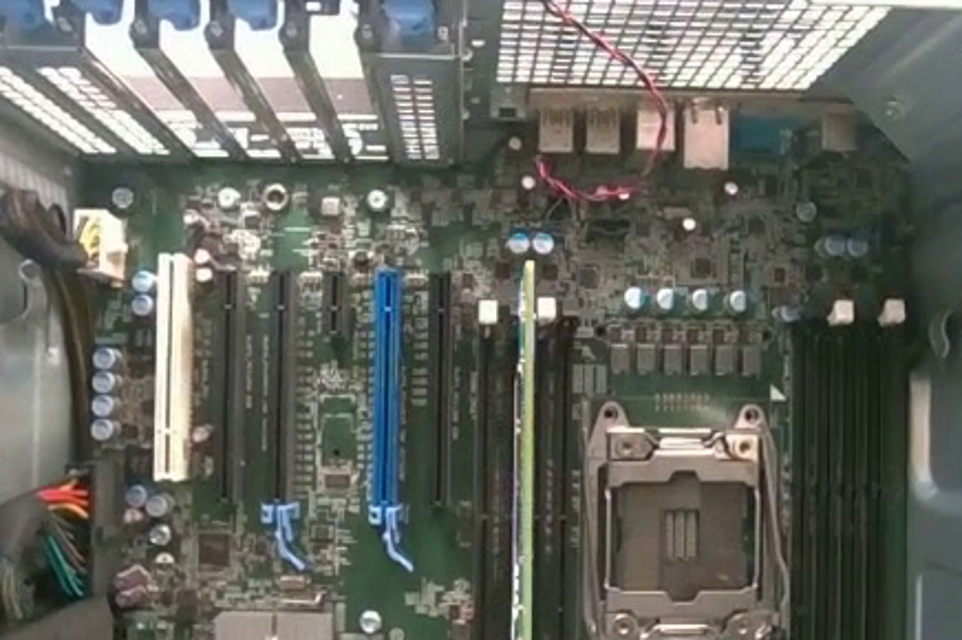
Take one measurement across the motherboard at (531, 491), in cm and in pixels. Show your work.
Actual size ≈ 30.4 cm
Opposite edges: (125, 505), (901, 480)
Size in the image = √((901 − 125)² + (505 − 480)²) = 776 px
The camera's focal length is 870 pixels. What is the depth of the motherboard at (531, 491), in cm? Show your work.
Depth = focal length × actual size ÷ size in the image = 870 × 30.4 ÷ 776 = 34.1 cm
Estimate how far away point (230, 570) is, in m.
0.338
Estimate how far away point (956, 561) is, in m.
0.313
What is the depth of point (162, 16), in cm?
22.7
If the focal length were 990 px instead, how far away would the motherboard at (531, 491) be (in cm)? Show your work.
Depth = focal length × actual size ÷ size in the image = 990 × 30.4 ÷ 776 = 38.8 cm
